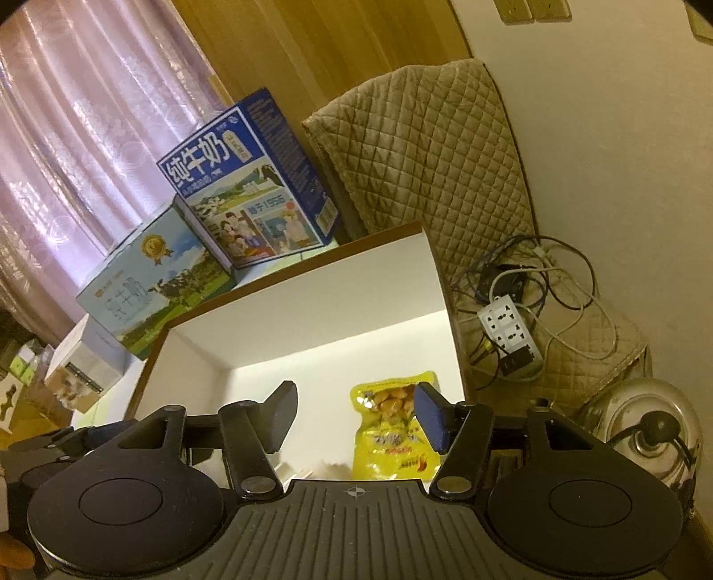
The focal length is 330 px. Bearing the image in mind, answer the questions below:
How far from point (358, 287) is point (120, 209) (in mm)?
1468

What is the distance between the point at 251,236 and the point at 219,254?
0.262ft

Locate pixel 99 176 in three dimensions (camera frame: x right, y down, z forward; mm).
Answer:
(-1157, -597, 1086)

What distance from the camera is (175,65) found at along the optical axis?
3.075ft

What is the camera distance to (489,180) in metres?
0.67

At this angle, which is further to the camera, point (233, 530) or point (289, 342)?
point (289, 342)

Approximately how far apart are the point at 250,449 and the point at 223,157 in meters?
0.51

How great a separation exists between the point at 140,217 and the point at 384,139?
1281 mm

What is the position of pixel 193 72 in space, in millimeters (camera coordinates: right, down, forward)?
(-658, -958, 986)

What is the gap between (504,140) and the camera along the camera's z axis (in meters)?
0.62

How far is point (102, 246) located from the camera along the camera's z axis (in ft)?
4.10

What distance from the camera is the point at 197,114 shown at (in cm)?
110.8

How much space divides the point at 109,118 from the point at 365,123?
126.2 centimetres

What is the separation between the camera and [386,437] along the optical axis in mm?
271

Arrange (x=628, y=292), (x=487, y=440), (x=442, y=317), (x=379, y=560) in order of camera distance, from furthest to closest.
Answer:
(x=628, y=292) > (x=442, y=317) > (x=487, y=440) > (x=379, y=560)

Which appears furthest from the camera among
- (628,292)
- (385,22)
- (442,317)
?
(628,292)

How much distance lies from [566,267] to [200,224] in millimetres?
814

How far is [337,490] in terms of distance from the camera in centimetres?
5.6

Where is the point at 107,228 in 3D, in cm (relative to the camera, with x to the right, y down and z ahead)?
(-117.1, -37.8, 122.0)

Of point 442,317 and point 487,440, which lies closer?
point 487,440

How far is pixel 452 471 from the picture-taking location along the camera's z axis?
0.201 ft

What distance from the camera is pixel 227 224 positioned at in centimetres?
56.6
